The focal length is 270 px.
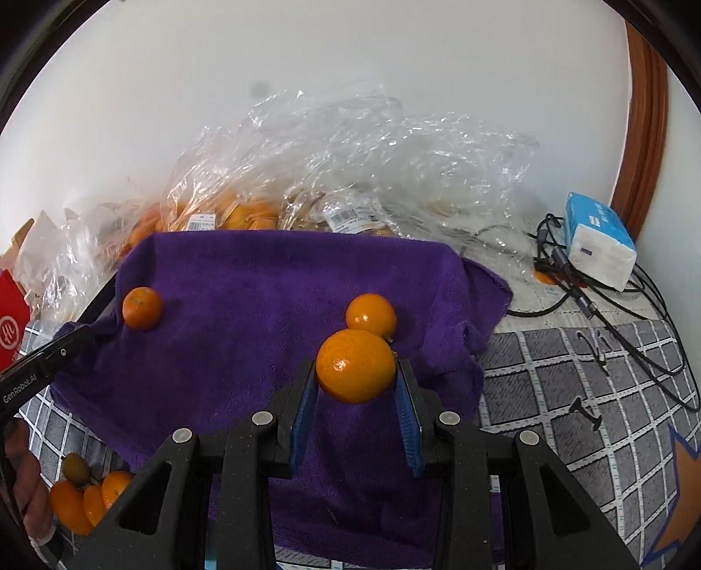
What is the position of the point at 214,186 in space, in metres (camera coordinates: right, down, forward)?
(-0.177, -0.141, 0.283)

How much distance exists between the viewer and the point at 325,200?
0.25 metres

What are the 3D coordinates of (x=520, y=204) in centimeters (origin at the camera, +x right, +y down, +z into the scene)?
(24.4, -14.0, 32.9)

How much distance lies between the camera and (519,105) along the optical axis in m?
0.24

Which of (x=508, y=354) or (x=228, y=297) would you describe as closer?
(x=508, y=354)

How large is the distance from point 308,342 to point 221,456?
11.8cm

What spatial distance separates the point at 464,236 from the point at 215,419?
10.54 inches

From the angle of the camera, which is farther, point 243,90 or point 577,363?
point 243,90

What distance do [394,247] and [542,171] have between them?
0.30 meters

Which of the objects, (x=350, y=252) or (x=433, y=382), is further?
(x=350, y=252)

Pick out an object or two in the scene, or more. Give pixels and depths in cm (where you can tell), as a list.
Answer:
- blue tissue pack (597, 239)
- small orange (355, 366): 10.4 cm
- grey checked cloth (569, 395): 13.1 cm
- mandarin (141, 308): 17.4 cm

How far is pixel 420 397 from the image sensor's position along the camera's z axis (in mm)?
86

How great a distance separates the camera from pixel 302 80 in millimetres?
247

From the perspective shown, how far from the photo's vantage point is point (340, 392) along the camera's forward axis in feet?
0.34

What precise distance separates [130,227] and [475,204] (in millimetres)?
430

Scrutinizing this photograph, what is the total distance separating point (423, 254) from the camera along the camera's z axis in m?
0.20

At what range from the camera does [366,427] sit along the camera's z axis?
13.5 cm

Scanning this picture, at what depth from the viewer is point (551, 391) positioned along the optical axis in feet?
0.45
